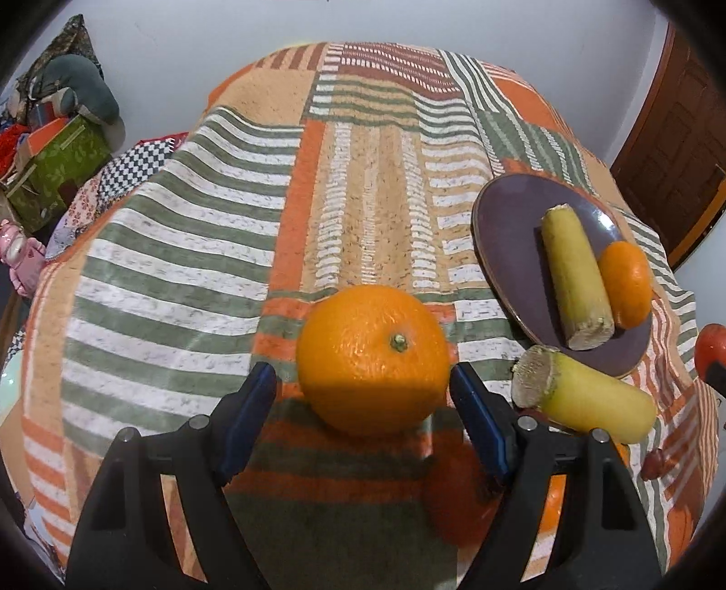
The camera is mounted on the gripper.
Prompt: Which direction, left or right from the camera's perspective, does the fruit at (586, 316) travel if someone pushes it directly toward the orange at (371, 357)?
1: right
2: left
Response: 2

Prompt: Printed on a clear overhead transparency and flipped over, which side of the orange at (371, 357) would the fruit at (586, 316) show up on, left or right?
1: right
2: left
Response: 2

